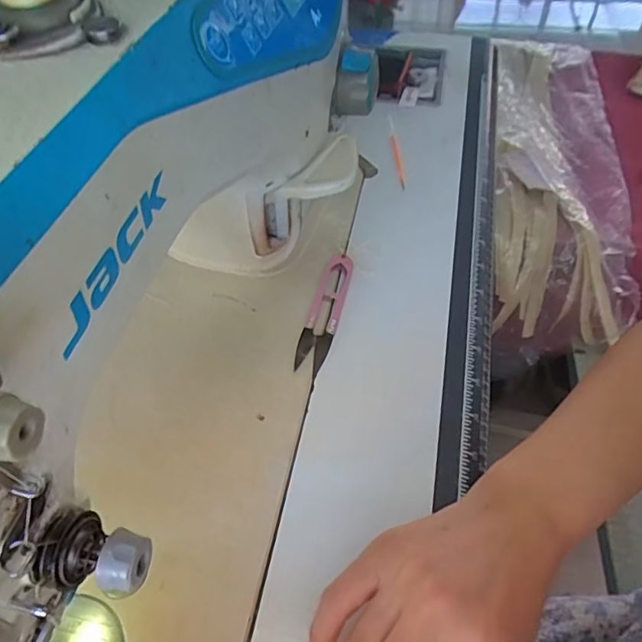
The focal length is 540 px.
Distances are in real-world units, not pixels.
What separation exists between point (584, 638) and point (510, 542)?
21.0 cm

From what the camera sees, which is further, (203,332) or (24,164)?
(203,332)

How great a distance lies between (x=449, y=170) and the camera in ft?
1.57

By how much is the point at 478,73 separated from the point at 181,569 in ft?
1.57

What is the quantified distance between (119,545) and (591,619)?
0.37 m

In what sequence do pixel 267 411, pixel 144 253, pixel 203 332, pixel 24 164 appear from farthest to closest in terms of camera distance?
1. pixel 203 332
2. pixel 267 411
3. pixel 144 253
4. pixel 24 164

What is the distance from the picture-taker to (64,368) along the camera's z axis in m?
0.17

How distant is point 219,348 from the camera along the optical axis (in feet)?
1.23

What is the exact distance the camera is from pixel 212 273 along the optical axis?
412 mm

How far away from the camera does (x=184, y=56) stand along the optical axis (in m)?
0.20

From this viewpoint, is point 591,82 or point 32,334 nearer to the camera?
point 32,334

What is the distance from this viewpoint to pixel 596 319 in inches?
24.59

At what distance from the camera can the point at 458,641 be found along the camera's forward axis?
0.681 feet

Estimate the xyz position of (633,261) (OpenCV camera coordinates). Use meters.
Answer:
(0.374, -0.072, 0.649)

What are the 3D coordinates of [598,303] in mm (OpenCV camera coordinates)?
(318, -20, 623)

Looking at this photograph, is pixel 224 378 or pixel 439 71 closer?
pixel 224 378

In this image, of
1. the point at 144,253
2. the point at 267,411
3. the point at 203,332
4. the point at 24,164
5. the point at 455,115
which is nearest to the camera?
the point at 24,164

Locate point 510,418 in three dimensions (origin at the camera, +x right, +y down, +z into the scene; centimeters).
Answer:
(36.5, 18.7, 104.6)

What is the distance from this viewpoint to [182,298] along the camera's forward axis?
15.88 inches

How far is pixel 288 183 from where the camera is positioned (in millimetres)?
329

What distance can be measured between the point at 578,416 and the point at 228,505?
0.19 m

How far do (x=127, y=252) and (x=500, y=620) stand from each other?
198mm

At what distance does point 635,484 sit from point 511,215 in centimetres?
45.8
